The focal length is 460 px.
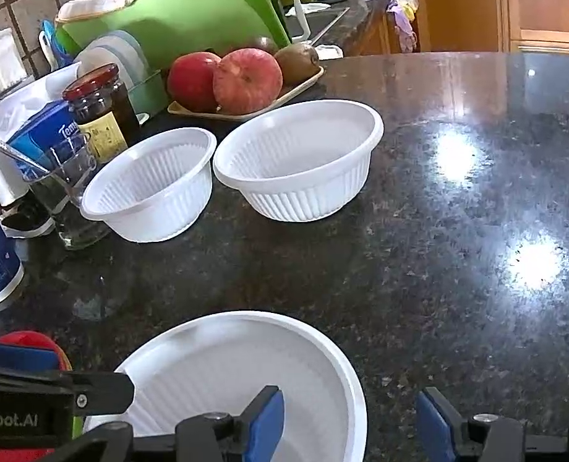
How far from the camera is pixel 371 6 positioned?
60.24 inches

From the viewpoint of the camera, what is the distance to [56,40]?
808 mm

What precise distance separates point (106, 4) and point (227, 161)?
0.49 meters

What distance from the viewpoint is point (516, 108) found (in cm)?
41.6

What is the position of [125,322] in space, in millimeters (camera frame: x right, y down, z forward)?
(-119, 64, 323)

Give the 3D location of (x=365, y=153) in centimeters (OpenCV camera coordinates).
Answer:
(5.3, -5.2, 30.0)

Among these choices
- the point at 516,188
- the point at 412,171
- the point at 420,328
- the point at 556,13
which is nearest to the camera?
the point at 420,328

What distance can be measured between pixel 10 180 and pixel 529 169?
518 mm

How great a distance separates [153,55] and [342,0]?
119.2 centimetres

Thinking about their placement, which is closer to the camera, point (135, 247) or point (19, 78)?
point (135, 247)

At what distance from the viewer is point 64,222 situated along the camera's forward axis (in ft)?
1.40

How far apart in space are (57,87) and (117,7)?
8.12 inches

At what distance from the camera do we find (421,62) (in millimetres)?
561

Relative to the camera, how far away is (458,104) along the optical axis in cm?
44.7

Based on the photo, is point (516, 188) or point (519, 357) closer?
point (519, 357)

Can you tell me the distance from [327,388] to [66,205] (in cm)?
36.4

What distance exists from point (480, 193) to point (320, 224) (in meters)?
0.12

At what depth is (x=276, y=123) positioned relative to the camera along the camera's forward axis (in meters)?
0.38

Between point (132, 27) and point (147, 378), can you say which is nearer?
point (147, 378)

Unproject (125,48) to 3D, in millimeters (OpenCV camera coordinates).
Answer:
(-231, -262, 598)

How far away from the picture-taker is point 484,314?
0.24 m

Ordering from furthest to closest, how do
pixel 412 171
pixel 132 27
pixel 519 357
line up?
pixel 132 27, pixel 412 171, pixel 519 357

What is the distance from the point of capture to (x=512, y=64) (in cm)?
50.7
